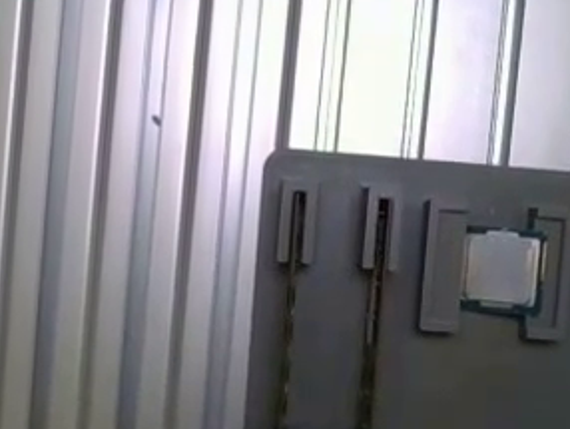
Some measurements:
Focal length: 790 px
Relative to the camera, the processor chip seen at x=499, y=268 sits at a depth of 34.2 cm.
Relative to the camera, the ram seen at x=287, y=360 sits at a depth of 34.6 cm.
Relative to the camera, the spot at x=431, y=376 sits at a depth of 34.9 cm.
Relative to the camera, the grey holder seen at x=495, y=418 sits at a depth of 34.9 cm.
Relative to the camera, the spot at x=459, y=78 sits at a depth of 35.8 cm.
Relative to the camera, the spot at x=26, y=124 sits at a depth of 35.7 cm.
